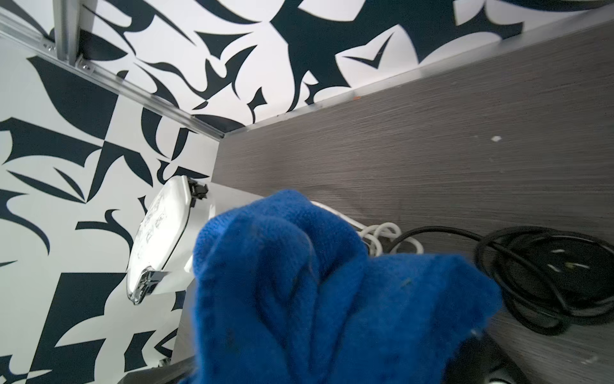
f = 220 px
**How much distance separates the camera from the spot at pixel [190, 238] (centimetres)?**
Somewhere near 27.9 centimetres.

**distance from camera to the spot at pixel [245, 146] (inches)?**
I'd say 24.9 inches.

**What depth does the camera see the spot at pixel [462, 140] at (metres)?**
Somewhere near 0.284 metres.

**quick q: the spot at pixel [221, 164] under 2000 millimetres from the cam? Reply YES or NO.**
YES

